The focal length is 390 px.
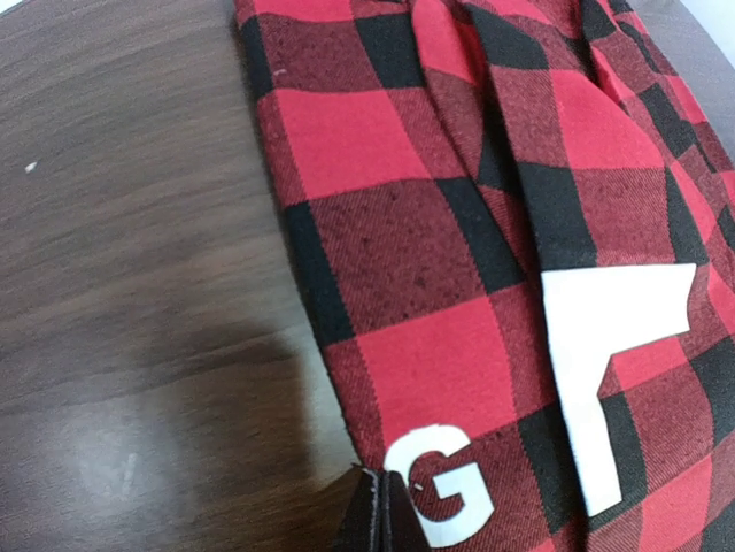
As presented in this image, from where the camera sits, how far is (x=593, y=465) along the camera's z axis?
0.327ft

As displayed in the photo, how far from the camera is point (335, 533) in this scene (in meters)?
0.090

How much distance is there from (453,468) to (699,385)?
0.109 m

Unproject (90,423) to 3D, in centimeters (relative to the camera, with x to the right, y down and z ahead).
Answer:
(-8.0, 3.8, 8.3)

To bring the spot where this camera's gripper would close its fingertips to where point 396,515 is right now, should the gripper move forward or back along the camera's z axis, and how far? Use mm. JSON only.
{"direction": "back", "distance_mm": 23}

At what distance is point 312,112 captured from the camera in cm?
11.6

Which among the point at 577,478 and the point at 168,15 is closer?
the point at 577,478

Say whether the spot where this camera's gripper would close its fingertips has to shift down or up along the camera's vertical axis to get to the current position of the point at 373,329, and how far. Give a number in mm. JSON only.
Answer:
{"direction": "up", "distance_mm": 42}

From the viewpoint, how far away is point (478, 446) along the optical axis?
0.324 ft

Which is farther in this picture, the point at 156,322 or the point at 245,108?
the point at 245,108

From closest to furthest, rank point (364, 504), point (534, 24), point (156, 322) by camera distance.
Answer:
point (364, 504), point (156, 322), point (534, 24)

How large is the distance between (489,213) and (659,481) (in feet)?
0.368

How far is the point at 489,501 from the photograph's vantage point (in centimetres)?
9.4

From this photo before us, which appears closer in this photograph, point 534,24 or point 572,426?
point 572,426

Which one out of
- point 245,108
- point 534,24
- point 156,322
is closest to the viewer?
point 156,322

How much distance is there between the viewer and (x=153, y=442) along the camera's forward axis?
0.086 m

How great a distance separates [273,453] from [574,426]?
0.088 m

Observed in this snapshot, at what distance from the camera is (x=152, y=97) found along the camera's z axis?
4.39 inches

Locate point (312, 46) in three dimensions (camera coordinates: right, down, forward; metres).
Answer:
(-0.024, -0.089, 0.123)

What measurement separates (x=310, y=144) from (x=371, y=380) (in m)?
0.072

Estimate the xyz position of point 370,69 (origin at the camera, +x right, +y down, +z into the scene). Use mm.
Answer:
(-2, -78, 125)

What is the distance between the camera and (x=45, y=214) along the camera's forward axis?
9.4 cm

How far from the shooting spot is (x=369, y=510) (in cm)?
7.2

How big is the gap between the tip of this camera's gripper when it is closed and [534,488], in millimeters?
46

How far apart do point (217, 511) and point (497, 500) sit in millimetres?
77

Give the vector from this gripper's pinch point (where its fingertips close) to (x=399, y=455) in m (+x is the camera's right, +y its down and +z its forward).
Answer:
(0.005, -0.009, 0.002)

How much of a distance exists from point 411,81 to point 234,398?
12.0 cm
